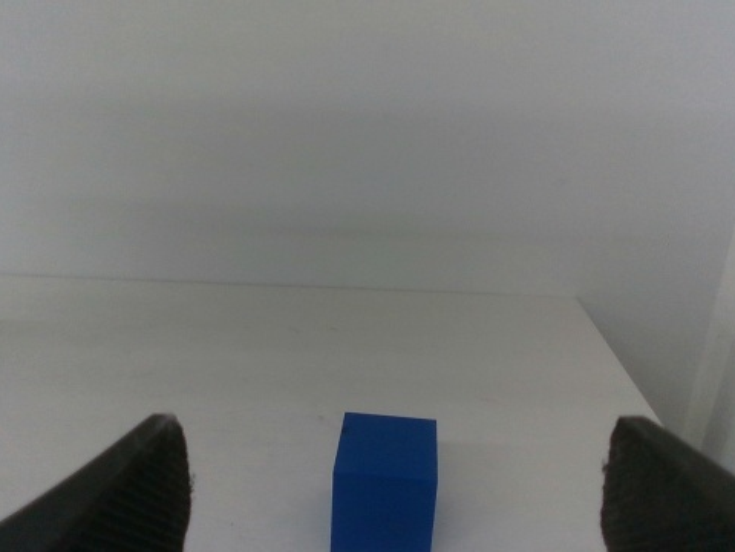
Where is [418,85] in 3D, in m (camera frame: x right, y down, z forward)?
(0.044, -0.163, 0.596)

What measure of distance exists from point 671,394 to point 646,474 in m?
0.67

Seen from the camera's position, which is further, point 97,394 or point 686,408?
point 686,408

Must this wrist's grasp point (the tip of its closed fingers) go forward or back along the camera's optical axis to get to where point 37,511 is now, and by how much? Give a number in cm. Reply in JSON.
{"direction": "back", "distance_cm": 3.6}

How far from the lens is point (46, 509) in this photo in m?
0.08

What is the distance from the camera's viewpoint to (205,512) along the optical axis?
14.60 inches

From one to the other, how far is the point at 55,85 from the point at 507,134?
1.289 feet

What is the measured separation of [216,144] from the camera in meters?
0.61

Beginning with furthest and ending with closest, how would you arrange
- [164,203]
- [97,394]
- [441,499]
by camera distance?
1. [164,203]
2. [97,394]
3. [441,499]

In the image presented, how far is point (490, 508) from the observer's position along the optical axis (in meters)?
0.39

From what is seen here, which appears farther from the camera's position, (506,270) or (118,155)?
(506,270)

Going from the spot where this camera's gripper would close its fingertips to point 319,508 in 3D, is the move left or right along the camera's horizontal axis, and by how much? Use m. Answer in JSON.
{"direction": "left", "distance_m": 0.032}

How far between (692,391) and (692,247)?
0.511 ft

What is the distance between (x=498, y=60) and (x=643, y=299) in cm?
27.1

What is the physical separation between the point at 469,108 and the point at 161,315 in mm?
321

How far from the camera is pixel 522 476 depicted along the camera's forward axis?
417mm

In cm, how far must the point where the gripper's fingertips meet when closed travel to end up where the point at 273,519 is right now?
27.6

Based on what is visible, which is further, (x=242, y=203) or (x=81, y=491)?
(x=242, y=203)

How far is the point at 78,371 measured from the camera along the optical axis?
500mm

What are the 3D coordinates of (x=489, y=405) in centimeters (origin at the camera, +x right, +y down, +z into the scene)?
(8.5, 9.1, 48.7)

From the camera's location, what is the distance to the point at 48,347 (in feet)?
1.75

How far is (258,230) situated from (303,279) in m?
0.07

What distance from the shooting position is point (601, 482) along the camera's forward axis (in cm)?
41.4

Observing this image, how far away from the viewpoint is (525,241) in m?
0.65

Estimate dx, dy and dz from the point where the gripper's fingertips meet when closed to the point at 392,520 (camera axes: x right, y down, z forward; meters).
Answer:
(0.007, 0.085, 0.214)

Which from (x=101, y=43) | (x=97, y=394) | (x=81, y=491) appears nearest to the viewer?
(x=81, y=491)

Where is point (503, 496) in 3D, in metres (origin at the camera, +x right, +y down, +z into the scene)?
(0.077, 0.126, 0.397)
